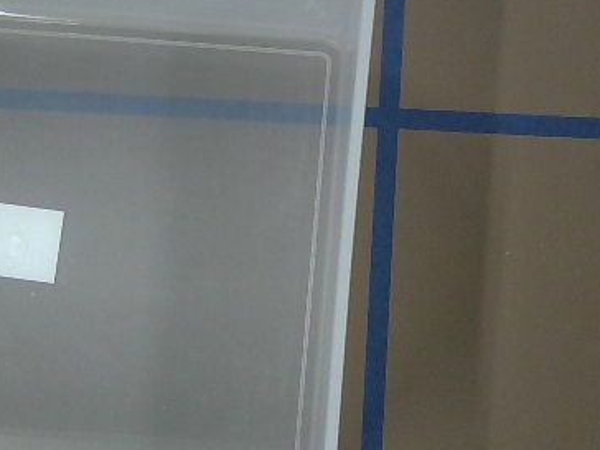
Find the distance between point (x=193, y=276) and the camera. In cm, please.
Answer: Looks like 37.1 centimeters.
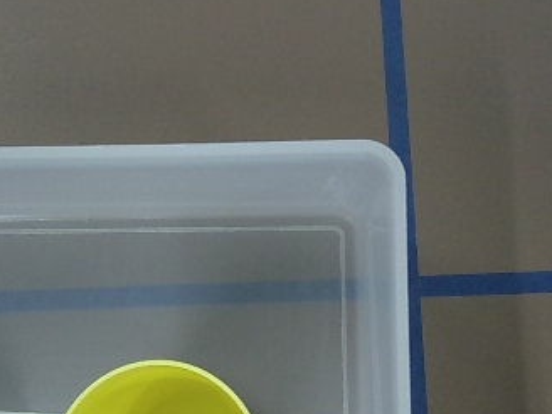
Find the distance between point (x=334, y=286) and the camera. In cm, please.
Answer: Looks like 36.7 centimeters.
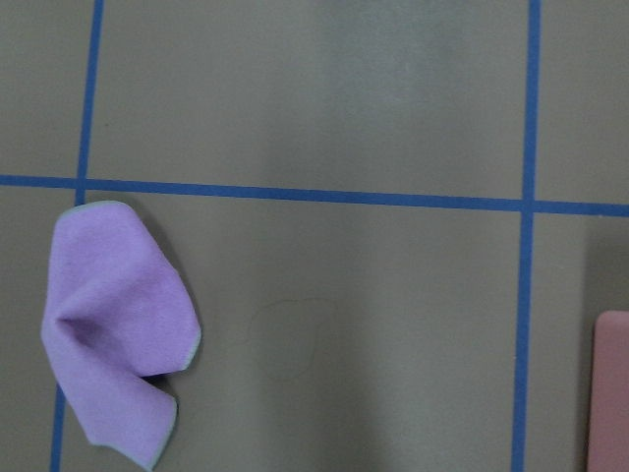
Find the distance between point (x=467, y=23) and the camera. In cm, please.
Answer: Looks like 39.2 centimeters.
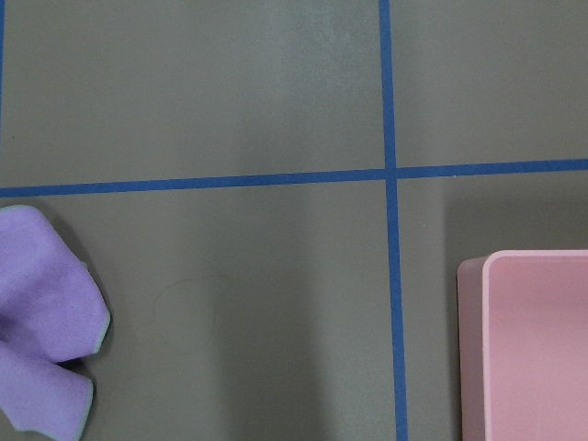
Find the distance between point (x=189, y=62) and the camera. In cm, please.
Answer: Looks like 42.3 centimeters.
